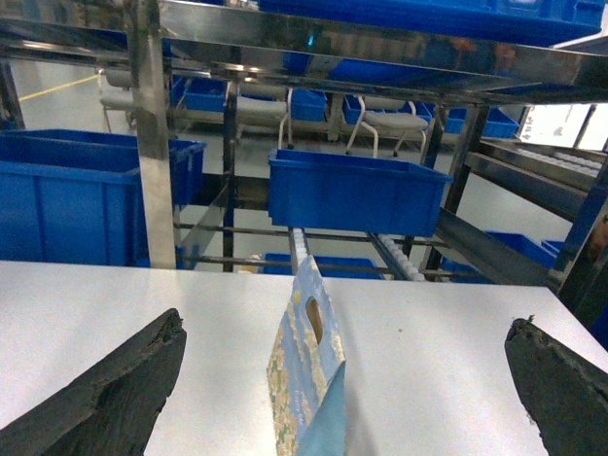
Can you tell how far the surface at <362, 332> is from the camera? 49.7 centimeters.
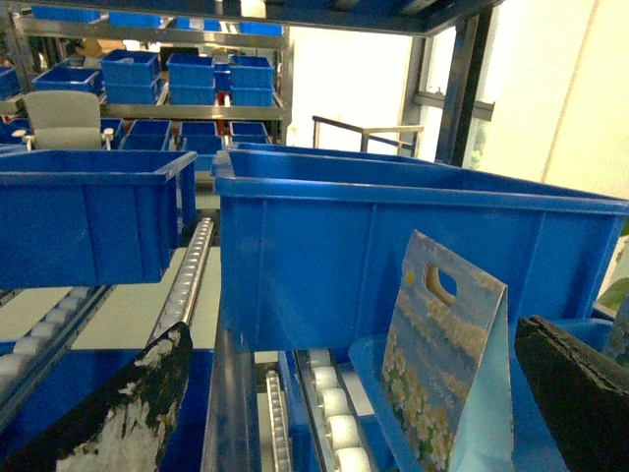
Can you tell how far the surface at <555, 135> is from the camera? 148.6 centimeters.
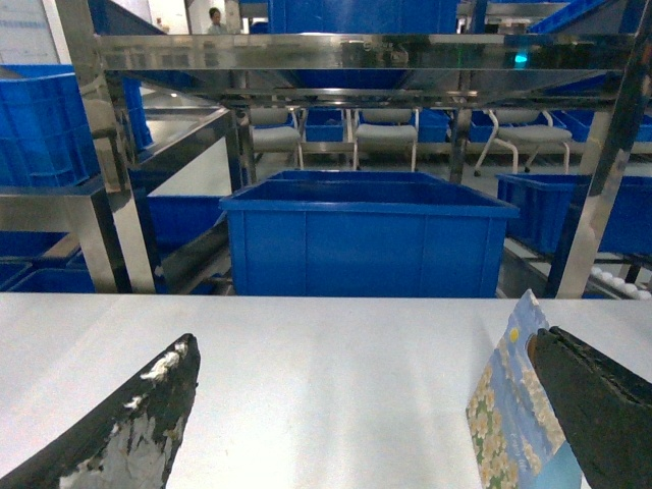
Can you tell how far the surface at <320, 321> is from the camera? 56.6 centimeters.
